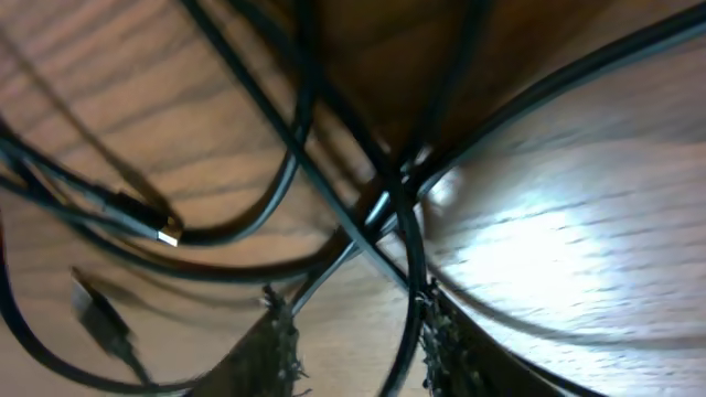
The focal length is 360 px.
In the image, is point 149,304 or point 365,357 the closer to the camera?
point 365,357

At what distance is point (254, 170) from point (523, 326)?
0.320 feet

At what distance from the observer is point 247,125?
100mm

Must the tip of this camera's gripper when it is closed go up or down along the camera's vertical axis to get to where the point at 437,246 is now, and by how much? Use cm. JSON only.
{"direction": "up", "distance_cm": 2.0}

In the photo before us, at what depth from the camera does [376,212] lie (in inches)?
4.02

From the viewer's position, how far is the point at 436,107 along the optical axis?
0.273ft

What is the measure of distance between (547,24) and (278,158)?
72 mm

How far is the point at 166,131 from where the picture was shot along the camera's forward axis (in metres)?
0.109

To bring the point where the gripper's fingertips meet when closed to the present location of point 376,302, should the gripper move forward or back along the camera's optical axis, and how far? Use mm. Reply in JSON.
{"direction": "forward", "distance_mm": 30}

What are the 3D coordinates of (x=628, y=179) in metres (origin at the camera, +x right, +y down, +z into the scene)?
(0.064, -0.004, 0.081)

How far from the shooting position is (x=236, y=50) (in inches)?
3.52

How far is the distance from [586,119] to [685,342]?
0.249ft

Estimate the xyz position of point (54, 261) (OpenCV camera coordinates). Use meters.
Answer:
(-0.140, 0.031, 0.168)

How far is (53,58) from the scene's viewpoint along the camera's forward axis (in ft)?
0.348

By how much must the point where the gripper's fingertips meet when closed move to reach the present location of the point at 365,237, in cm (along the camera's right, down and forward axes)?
(0.5, -2.3, 1.0)

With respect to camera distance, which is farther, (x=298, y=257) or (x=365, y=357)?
(x=365, y=357)

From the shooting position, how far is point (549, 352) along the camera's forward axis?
11.5cm

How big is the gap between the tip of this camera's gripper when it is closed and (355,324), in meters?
0.042

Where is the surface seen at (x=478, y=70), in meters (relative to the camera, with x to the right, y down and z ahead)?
(0.028, -0.028, 0.077)

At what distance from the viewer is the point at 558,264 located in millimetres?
97

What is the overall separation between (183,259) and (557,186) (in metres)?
0.131

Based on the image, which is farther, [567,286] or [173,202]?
[173,202]

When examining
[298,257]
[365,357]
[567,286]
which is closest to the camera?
[567,286]

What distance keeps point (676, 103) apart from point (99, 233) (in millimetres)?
187

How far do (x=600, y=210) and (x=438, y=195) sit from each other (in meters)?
0.039

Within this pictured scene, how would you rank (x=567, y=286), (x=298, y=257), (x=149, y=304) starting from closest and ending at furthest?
1. (x=567, y=286)
2. (x=298, y=257)
3. (x=149, y=304)

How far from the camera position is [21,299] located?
199mm
